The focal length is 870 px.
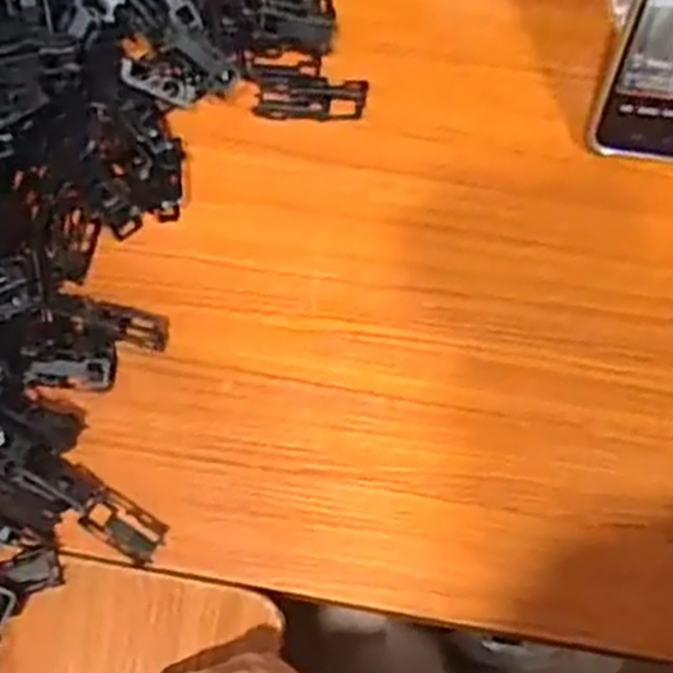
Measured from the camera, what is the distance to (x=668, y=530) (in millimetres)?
407

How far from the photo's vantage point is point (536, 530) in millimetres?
406

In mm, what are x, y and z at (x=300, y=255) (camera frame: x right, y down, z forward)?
(-19, -39, 463)

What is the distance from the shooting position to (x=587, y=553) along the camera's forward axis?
403mm

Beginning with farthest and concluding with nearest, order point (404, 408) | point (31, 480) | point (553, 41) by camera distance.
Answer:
point (553, 41) > point (404, 408) > point (31, 480)

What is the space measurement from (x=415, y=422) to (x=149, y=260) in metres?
0.161

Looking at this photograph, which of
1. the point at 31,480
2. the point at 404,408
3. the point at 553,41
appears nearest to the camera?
the point at 31,480

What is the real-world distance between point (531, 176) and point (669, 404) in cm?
13.9

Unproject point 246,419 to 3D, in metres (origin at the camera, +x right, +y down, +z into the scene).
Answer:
(-0.045, 0.042, 0.425)

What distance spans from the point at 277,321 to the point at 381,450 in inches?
3.35

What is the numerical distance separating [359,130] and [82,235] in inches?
6.12

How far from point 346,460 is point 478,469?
63 millimetres

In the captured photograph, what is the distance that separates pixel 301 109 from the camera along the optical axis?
19.28 inches

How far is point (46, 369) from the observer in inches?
16.63

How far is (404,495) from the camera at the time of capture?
409 millimetres

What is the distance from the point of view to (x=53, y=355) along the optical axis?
0.421 m

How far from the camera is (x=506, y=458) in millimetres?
419

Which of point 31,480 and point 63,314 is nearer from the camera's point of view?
point 31,480

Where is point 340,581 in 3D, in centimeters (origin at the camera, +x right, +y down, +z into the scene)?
(0.2, 11.6, 39.9)

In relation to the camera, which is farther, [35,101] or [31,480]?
[35,101]

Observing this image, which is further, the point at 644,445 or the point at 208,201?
the point at 208,201

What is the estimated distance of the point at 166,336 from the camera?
0.439m

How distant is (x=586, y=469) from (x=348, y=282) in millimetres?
151
